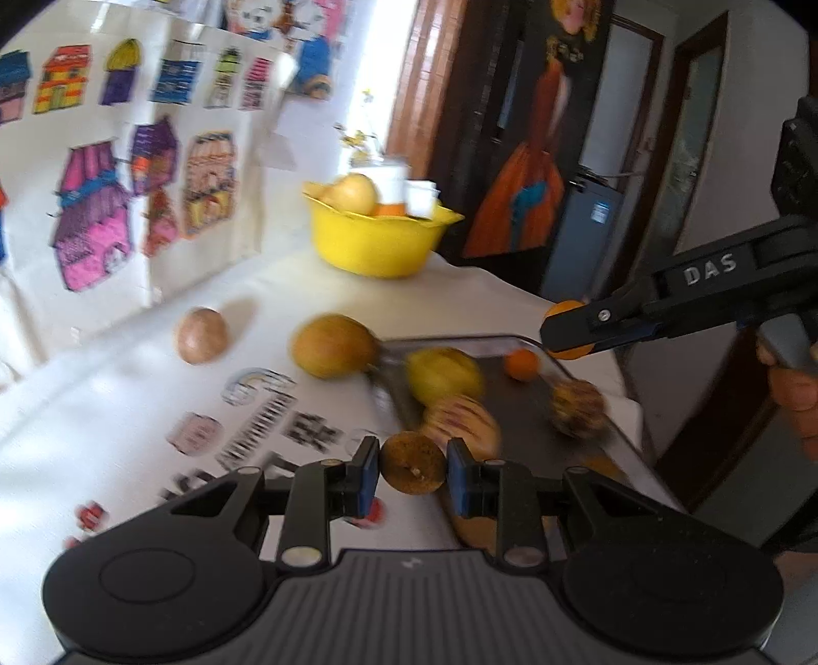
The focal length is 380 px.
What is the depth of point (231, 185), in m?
0.343
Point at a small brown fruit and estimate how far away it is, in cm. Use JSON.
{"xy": [412, 462], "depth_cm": 12.4}
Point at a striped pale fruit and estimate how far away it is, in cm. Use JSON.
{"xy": [463, 420], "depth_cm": 23.5}
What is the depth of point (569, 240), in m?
1.695
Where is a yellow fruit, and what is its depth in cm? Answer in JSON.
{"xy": [443, 374], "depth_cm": 27.9}
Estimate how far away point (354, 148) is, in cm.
47.2
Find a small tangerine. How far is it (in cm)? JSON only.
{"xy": [521, 364], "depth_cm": 35.3}
